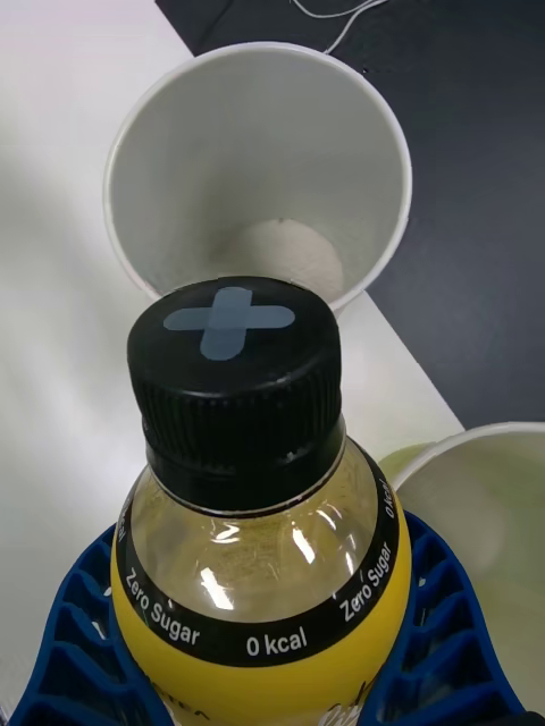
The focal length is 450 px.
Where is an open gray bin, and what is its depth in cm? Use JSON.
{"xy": [256, 171], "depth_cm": 43.6}
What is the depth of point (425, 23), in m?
1.330
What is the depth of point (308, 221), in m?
0.509
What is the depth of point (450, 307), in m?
1.191
